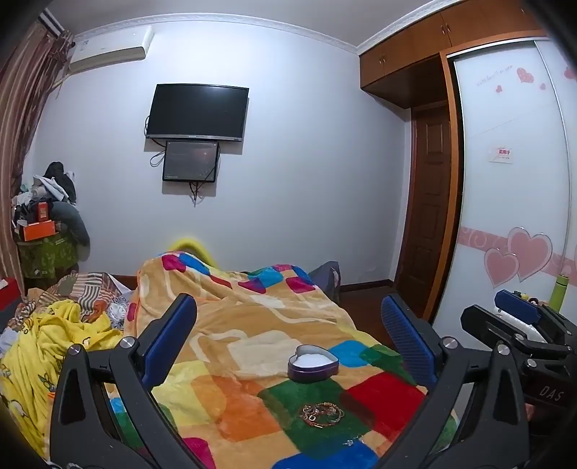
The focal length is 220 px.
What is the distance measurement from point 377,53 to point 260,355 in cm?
234.9

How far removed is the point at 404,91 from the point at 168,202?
229.2cm

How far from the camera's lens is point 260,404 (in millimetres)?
280

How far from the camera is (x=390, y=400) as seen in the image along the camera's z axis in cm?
28.8

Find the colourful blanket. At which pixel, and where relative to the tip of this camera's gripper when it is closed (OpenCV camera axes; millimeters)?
[252,324], offset (-93, 205, 407)

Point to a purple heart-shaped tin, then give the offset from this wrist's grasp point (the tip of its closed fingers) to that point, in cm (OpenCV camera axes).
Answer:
[313,362], offset (5.1, 23.3, 26.9)

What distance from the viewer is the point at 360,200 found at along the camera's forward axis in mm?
2011

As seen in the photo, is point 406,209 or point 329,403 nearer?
point 329,403

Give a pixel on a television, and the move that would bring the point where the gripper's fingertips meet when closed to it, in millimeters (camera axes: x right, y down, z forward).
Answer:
(197, 112), offset (-651, -892, 1198)

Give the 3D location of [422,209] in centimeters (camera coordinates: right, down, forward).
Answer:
(134.4, -23.2, 192.9)

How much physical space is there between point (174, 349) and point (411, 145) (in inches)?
100.57

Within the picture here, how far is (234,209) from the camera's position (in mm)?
1644

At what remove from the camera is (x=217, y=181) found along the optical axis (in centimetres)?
156.1

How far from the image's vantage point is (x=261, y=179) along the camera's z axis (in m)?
1.666

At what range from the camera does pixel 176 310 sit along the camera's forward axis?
9.3 cm

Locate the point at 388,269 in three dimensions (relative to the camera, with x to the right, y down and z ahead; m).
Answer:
(1.147, 0.427, 2.349)

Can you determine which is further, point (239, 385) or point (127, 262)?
point (127, 262)

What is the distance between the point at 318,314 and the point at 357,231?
1.430m

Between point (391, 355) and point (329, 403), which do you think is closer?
point (329, 403)

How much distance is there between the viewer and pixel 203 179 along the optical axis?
1453 millimetres
